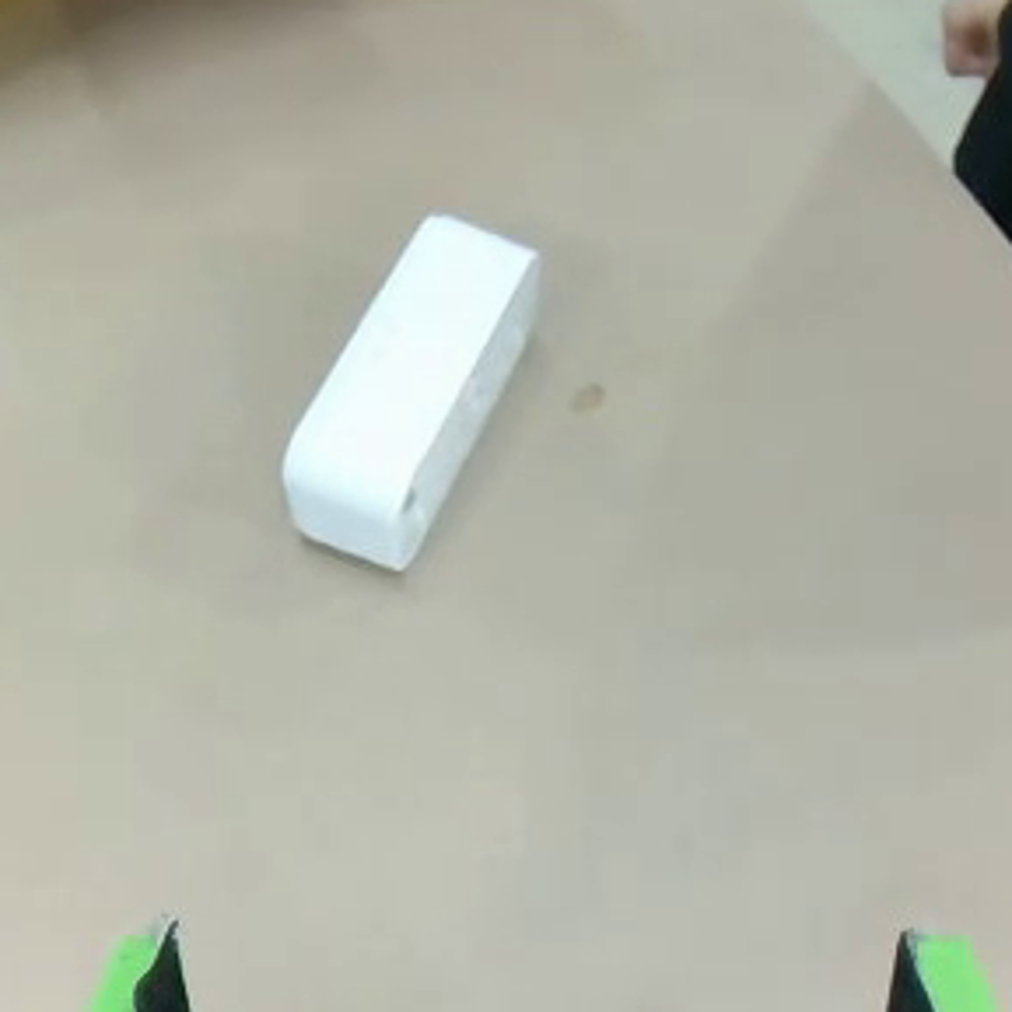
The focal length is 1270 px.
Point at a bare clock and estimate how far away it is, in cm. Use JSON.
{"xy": [414, 383], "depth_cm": 46.1}
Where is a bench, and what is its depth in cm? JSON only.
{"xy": [751, 712], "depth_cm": 48.6}
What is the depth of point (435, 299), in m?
0.476
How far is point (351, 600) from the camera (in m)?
0.504
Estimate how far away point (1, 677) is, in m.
0.490
